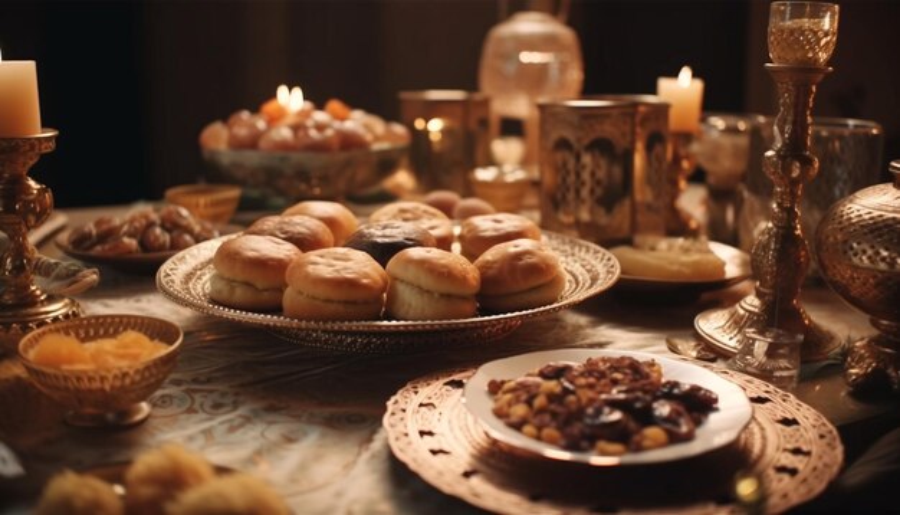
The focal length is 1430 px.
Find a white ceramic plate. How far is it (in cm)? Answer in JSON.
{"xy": [673, 368], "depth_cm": 99.8}
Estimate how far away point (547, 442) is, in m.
0.89
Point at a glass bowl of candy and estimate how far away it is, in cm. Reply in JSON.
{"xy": [302, 151], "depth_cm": 156.8}
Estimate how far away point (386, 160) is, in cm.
164.5
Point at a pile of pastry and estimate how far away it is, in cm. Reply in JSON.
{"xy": [386, 263], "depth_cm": 114.8}
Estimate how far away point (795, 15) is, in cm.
110.3
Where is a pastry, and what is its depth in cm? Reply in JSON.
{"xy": [670, 259], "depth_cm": 127.9}
